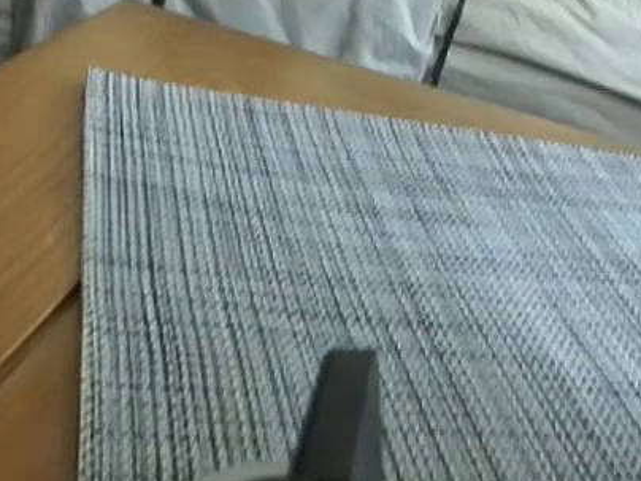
Of point (261, 351) and point (546, 277), the more distant from the viewpoint is point (546, 277).
The z-distance from the camera to point (405, 10) is 75 centimetres.
The camera's distance to point (530, 53) comes out to 76 centimetres.
Point (202, 407) lies at roughly 25 centimetres from the camera.
